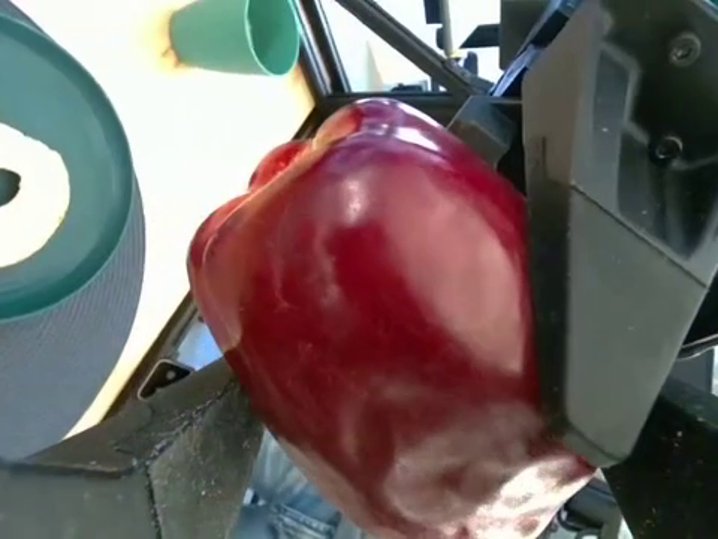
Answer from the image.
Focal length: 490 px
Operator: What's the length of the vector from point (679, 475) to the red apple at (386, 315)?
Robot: 5.0 cm.
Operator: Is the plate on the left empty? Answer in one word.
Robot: No
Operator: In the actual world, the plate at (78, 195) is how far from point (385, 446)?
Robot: 38.7 cm.
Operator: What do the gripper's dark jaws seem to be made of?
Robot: Hard plastic
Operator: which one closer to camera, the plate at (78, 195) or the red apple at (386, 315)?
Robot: The red apple.
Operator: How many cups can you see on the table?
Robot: There is one cup on the table.
